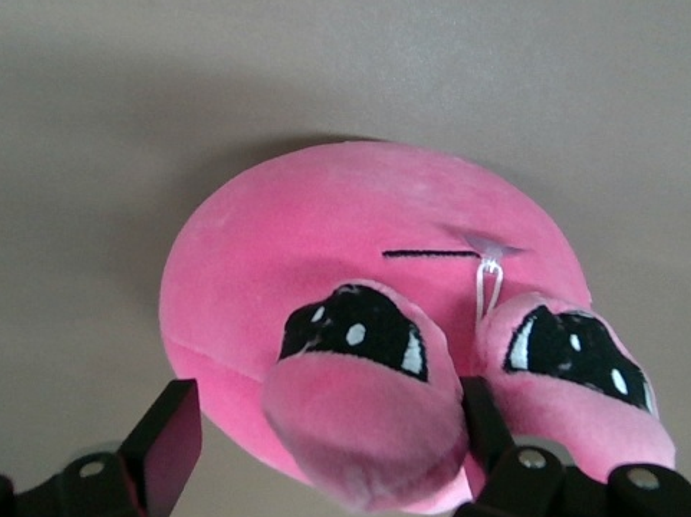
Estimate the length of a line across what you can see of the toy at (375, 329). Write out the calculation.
Real span ≈ 18.4 cm
Edges: (175, 369), (586, 287)
Apparent span = √((586 − 175)² + (369 − 287)²) = 419 px
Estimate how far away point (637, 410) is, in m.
0.148
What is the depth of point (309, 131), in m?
0.286
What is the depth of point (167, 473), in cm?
12.9
